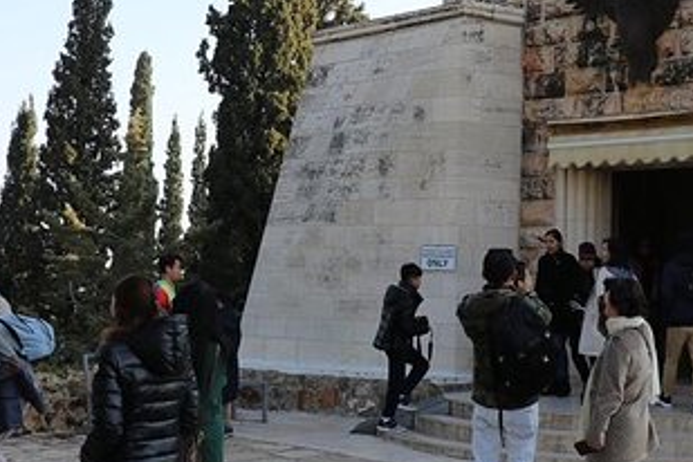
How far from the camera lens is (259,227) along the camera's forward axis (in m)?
18.6

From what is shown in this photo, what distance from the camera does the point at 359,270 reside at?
11.6 meters

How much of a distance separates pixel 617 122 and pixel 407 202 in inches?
87.3

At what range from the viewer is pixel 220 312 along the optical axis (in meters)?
5.41

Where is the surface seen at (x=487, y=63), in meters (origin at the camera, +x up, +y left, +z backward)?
(1.63, -1.37, -11.16)

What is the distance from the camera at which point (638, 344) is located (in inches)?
202

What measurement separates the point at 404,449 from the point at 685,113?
3.68 metres

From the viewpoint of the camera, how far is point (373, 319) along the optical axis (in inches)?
450

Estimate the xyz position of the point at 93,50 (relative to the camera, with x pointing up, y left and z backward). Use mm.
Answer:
(3420, 4747, -22350)

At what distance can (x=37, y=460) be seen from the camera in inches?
344

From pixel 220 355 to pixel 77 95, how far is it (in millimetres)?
17669

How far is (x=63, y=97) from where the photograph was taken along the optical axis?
22198 millimetres

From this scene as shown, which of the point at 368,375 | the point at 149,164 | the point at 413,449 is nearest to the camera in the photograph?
the point at 413,449

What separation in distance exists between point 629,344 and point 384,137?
6667 mm

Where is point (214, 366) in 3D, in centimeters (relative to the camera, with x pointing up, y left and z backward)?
(-58, 56, -520)

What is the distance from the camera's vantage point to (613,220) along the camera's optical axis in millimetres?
11073

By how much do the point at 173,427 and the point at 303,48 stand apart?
1558cm

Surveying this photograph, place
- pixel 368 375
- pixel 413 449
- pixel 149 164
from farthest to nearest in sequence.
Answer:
pixel 149 164
pixel 368 375
pixel 413 449

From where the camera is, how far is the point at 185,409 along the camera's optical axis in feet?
14.2

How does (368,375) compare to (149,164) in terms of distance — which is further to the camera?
(149,164)

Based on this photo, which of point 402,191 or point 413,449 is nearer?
point 413,449

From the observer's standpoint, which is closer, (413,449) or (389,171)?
(413,449)

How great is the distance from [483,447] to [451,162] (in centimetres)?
576
